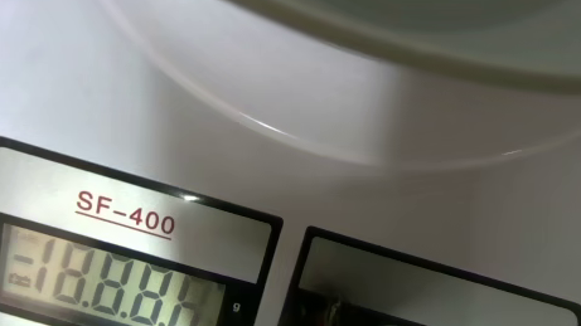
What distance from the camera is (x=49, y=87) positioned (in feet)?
0.303

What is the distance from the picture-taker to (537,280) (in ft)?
0.283

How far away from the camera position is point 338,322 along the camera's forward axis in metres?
0.084

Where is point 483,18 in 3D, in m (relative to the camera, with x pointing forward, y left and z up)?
(0.091, -0.044, 0.033)

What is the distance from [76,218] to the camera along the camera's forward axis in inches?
3.74

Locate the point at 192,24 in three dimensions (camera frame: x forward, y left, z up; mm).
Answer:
(88, 20, 29)

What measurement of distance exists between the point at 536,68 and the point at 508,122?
1.3 cm

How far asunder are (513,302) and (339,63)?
0.217 feet

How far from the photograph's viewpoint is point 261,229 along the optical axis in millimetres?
91

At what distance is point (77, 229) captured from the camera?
9.5 centimetres

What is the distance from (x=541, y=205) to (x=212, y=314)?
79mm

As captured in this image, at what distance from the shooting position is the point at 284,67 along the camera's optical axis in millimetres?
88

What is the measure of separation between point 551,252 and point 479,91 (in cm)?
4.0

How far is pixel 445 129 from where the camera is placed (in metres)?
0.086

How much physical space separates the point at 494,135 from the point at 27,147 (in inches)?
3.99

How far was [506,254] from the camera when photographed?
0.087m

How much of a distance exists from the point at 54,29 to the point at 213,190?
1.86 inches

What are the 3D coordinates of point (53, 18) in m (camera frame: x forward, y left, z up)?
(0.091, 0.049, 0.030)
